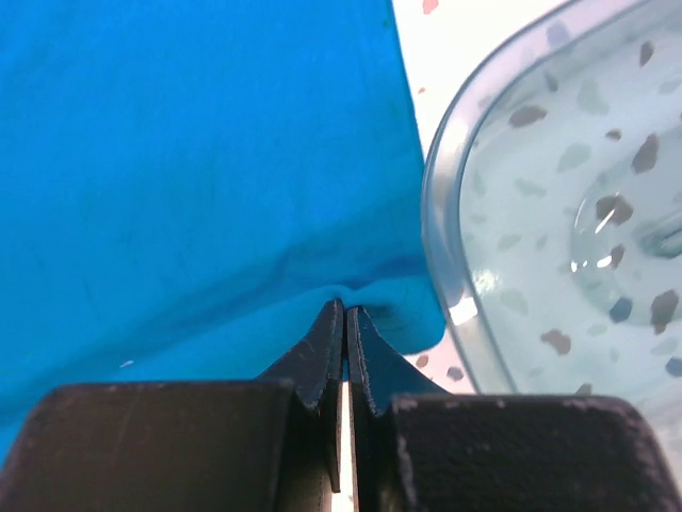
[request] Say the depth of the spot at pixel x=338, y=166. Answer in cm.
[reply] Approximately 22.2 cm
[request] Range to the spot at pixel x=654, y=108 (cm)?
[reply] Approximately 22.6 cm
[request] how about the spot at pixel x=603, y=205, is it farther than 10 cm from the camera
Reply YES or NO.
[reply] YES
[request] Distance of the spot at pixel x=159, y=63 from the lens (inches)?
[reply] Approximately 8.4 in
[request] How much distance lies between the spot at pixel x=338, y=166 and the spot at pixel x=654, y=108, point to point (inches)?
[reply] Approximately 6.9 in
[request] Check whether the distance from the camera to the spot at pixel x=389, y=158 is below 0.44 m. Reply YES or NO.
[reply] YES
